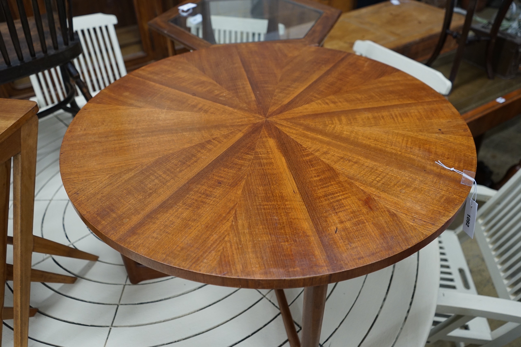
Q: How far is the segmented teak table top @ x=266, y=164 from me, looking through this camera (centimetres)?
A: ~113.1 cm
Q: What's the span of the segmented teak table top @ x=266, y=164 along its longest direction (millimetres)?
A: ~880 mm
